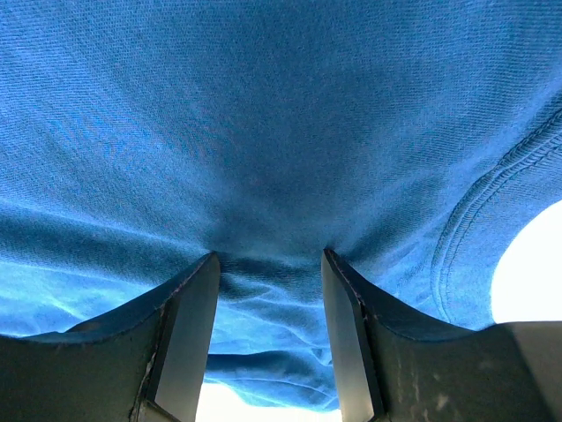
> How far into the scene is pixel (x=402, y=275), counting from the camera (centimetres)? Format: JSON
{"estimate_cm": 17.0}
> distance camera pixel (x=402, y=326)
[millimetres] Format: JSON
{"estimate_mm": 71}
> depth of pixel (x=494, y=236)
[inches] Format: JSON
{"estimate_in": 5.5}
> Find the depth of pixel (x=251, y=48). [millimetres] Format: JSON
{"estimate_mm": 86}
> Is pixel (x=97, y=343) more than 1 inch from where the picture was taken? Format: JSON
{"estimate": true}
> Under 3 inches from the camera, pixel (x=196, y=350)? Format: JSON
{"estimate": false}
